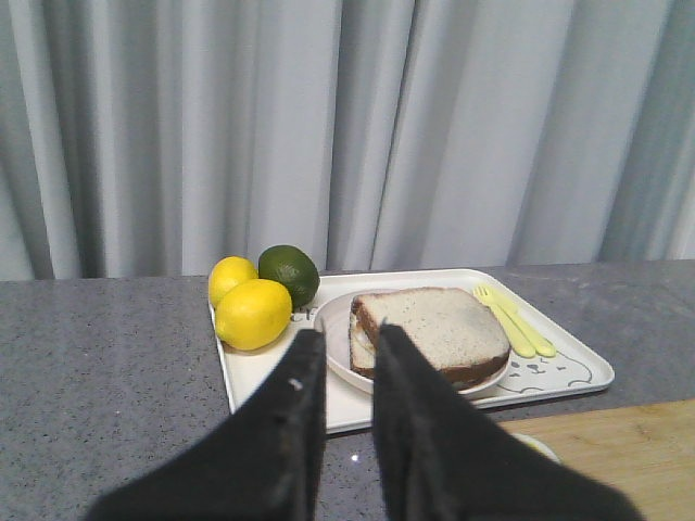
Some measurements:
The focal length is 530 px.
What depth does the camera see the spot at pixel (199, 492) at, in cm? 6 centimeters from the camera.
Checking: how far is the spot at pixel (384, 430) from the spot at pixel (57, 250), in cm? Straight line: 63 centimeters.
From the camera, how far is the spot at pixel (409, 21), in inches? The depth is 25 inches.
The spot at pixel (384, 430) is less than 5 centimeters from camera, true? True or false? false
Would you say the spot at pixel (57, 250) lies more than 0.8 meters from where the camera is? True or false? false
